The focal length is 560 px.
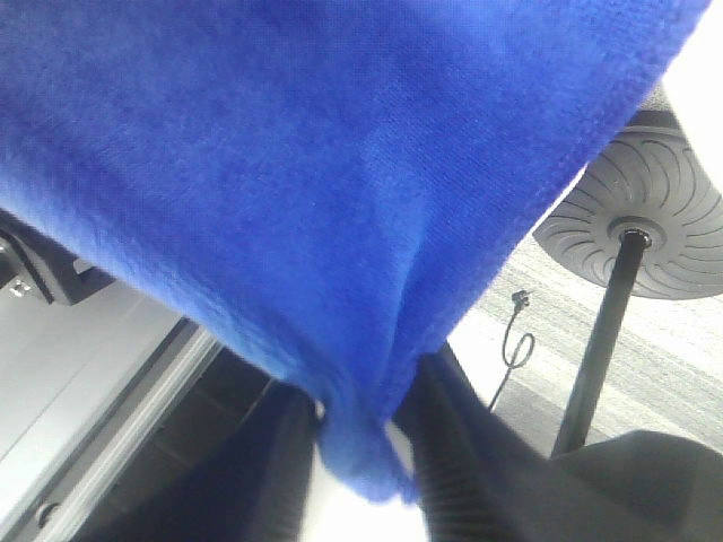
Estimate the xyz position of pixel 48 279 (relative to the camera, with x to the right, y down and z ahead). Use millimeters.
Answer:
(-152, 13, 276)

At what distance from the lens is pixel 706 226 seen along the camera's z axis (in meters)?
1.590

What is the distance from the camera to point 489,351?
8.357 ft

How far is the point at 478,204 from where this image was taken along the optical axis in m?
0.120

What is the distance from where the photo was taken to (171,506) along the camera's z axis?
6.7 centimetres

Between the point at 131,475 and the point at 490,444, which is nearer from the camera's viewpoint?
the point at 490,444

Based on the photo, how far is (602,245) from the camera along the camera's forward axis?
1920 millimetres

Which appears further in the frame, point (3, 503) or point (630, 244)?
point (630, 244)

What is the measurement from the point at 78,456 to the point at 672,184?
1587 mm

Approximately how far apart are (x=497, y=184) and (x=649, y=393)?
275.5cm

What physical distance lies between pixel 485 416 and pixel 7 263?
262 mm

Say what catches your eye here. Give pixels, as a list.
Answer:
- towel (338, 203)

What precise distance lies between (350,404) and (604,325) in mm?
1953

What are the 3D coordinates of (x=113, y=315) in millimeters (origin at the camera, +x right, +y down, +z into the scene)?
(-169, 44, 388)

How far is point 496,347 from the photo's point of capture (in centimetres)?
254.4

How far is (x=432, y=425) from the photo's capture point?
0.099m

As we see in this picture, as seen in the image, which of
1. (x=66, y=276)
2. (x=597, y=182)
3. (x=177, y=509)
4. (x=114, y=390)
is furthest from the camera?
(x=597, y=182)

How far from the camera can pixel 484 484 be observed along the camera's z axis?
0.237 feet
